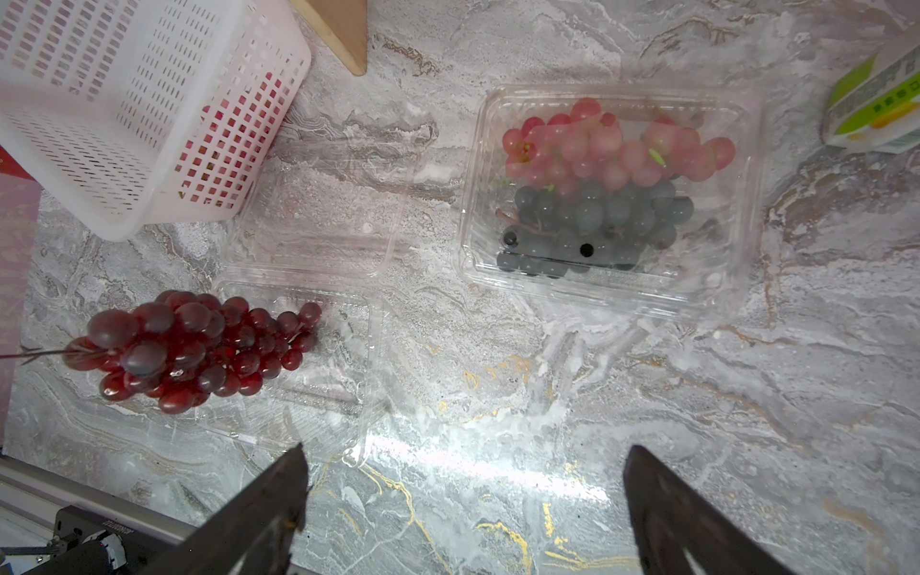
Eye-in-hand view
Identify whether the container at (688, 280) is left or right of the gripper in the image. Right.
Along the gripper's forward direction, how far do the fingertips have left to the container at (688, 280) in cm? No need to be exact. About 15 cm along the axis.
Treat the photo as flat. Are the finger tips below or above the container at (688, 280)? The finger tips appear below the container at (688, 280) in the photo.
